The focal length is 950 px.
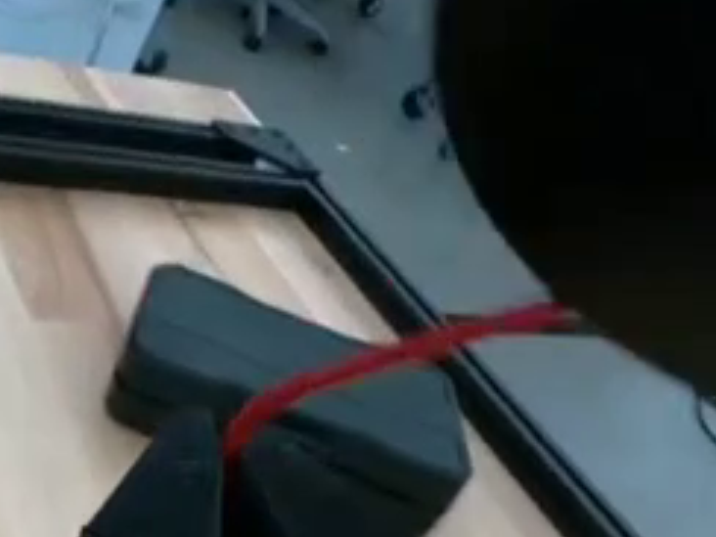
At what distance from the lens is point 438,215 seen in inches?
113.65

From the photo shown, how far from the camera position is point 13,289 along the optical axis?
0.439m

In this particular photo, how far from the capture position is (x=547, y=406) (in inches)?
88.14

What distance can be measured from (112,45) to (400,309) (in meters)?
1.252

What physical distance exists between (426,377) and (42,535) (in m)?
0.206

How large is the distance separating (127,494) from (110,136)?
1.776 feet

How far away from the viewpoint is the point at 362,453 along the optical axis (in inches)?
15.99

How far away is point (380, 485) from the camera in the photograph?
1.355ft

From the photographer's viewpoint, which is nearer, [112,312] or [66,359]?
[66,359]

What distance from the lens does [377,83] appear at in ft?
12.133

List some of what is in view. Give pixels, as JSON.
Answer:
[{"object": "red cord", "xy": [371, 362]}]

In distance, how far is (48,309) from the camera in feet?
1.438

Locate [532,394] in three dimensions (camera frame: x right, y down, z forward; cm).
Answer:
(36.8, 28.3, 225.0)

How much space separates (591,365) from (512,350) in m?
0.243

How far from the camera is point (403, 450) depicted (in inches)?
16.21

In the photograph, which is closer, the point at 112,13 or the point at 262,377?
the point at 262,377

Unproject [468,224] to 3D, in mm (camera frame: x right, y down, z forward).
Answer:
(299, -127, 2941)
